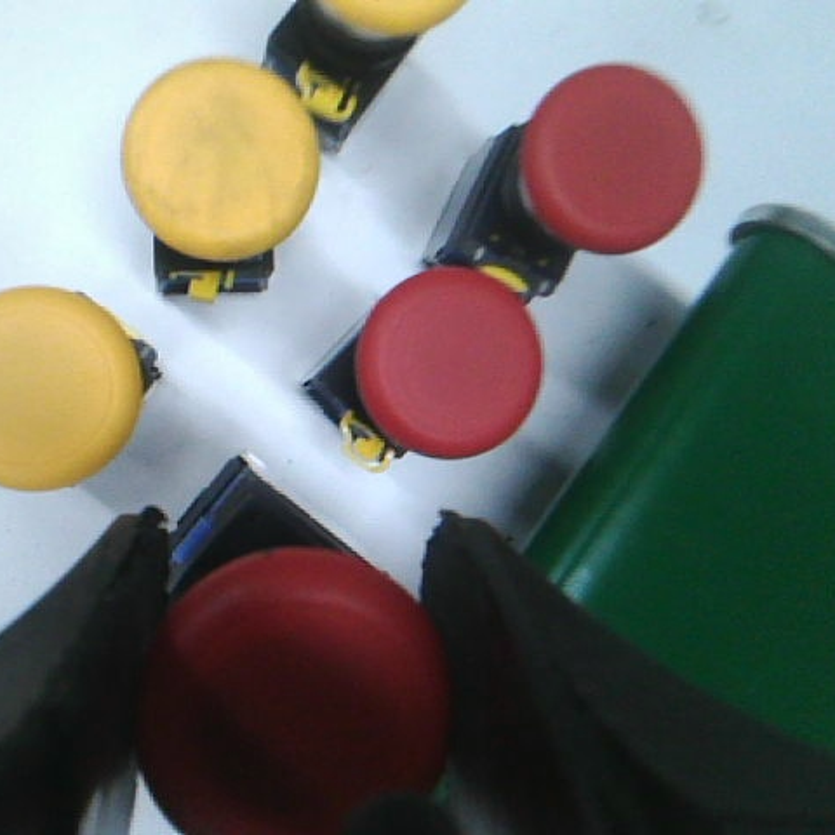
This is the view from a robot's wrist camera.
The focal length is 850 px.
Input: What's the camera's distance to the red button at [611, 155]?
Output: 174 mm
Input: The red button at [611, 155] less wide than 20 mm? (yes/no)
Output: no
